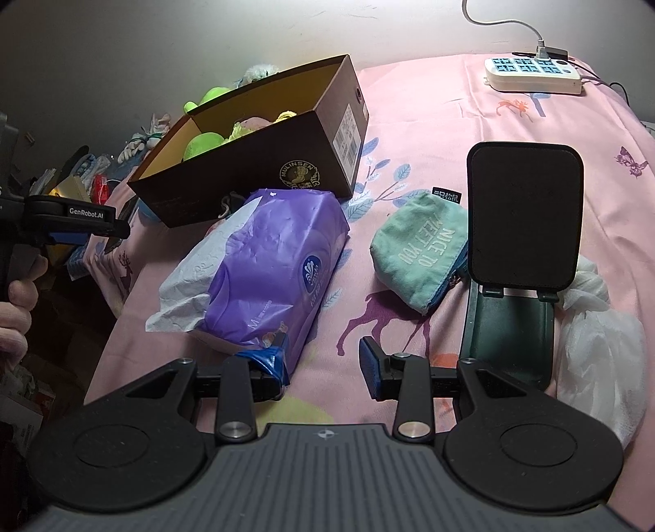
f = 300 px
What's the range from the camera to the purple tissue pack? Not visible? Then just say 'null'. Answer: 22.0 cm.
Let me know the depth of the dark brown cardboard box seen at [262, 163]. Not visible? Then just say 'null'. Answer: It's 30.1 cm away.
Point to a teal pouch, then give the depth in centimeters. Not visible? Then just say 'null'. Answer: [422, 249], 24.3 cm
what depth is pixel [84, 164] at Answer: 74.1 cm.
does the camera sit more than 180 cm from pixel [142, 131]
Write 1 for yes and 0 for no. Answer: 0
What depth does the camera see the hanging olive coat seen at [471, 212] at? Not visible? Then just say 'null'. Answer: null
